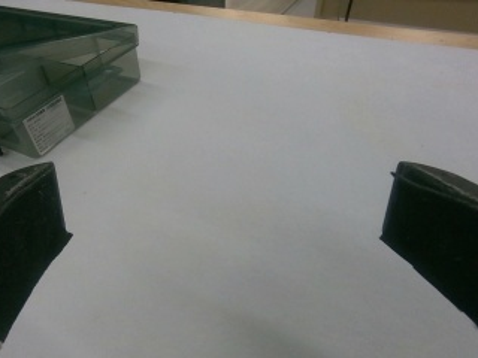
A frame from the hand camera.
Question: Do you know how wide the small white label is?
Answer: 3.2 centimetres

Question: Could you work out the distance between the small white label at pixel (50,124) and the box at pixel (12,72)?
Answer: 5.8 centimetres

